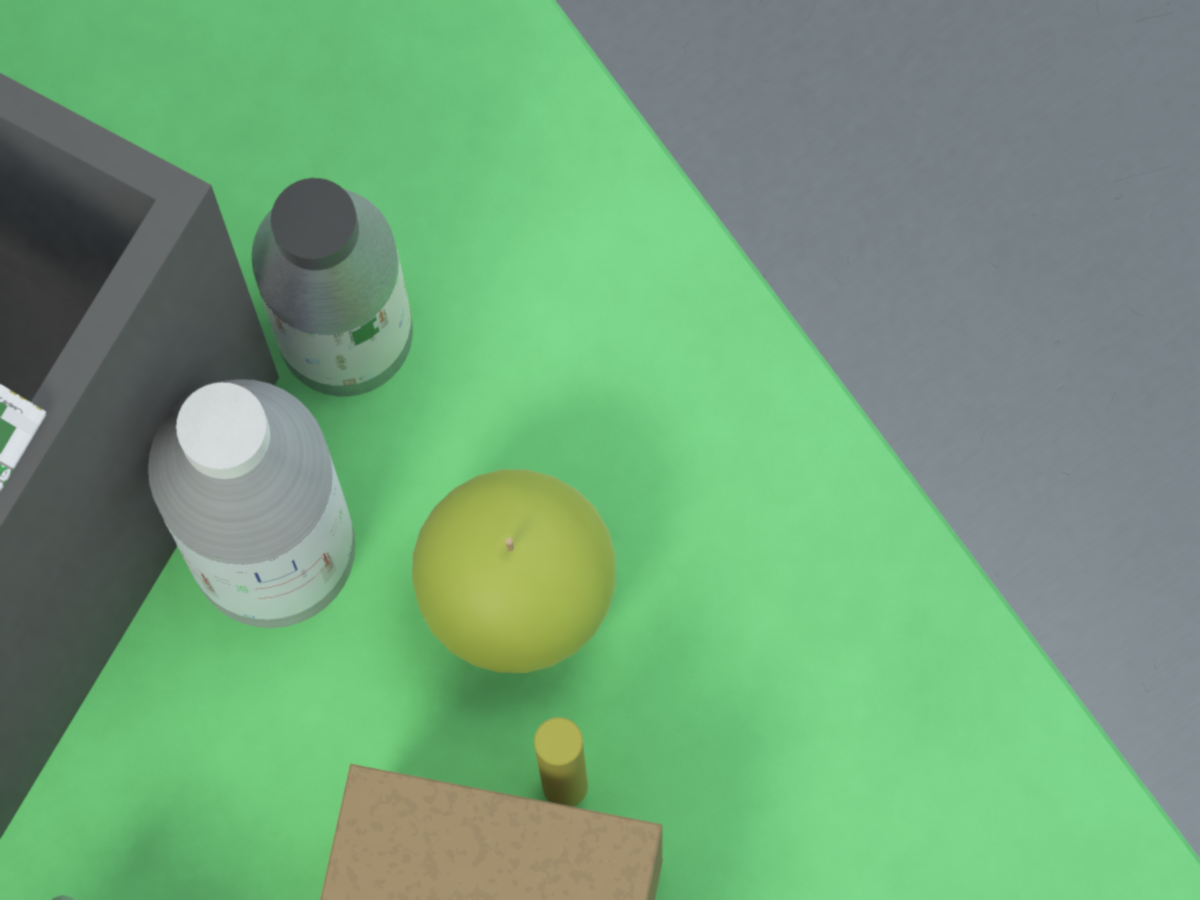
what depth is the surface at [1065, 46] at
2.32 meters
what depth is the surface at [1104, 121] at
2.30 meters
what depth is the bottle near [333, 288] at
1.33 meters
